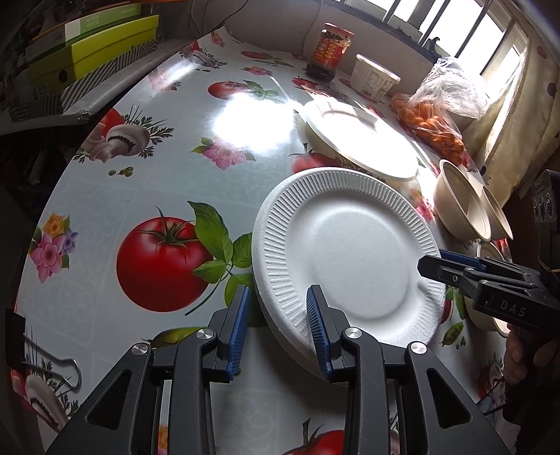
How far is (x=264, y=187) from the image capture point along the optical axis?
184 millimetres

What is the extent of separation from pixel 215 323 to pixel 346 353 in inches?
2.18

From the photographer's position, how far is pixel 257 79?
11.99 inches

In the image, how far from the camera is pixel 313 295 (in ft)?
0.357

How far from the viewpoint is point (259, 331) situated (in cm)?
12.4

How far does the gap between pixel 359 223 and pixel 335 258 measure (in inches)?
1.73

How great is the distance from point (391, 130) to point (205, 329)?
37.0cm

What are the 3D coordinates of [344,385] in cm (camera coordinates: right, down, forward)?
(4.3, 10.5, 11.5)

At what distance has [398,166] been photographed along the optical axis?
25.9 centimetres

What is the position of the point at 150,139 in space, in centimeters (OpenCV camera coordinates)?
(-12.6, -8.8, 17.8)

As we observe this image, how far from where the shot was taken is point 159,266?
126 millimetres

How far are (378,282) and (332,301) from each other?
4.5 centimetres

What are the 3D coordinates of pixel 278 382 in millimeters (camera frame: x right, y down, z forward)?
(-1, 93, 110)

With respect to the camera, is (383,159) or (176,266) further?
(383,159)

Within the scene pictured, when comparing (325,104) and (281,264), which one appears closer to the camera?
(281,264)

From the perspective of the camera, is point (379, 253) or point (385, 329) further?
point (379, 253)

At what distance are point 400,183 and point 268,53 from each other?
0.463 meters

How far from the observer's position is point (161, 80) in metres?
0.224

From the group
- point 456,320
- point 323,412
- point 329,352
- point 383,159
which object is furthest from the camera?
point 383,159

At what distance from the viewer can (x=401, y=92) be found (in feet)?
1.799

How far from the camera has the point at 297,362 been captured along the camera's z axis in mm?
119

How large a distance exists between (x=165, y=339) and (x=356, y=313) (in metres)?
0.126

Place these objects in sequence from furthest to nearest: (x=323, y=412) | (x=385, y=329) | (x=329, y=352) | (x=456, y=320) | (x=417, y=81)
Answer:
(x=417, y=81) → (x=456, y=320) → (x=385, y=329) → (x=323, y=412) → (x=329, y=352)
